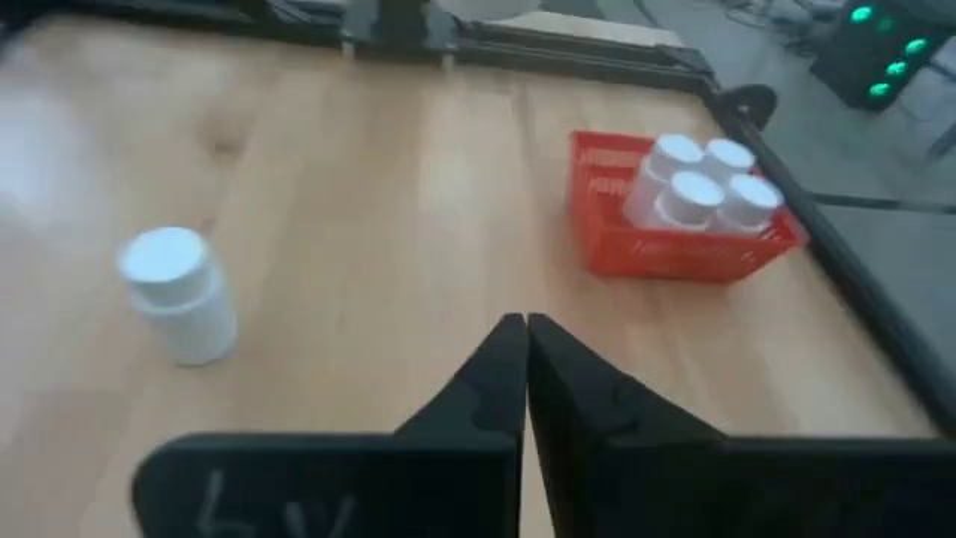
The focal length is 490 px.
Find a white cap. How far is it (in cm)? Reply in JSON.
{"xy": [165, 259], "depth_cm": 22.7}
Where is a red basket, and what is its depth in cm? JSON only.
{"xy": [625, 251], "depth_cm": 33.5}
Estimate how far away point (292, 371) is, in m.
0.274
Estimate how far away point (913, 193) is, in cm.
232.1
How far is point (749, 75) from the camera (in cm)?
302.0
